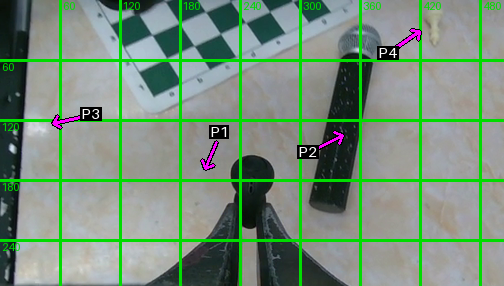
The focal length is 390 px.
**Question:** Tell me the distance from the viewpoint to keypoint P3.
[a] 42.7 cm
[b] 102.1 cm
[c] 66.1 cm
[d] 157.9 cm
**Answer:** a

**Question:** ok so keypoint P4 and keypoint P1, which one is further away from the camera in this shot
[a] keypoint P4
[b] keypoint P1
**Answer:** a

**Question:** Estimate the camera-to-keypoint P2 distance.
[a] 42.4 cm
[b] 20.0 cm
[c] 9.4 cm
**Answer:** a

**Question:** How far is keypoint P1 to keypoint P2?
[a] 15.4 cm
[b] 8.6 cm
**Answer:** a

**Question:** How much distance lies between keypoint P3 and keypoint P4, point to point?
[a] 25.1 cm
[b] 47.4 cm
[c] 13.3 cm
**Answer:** b

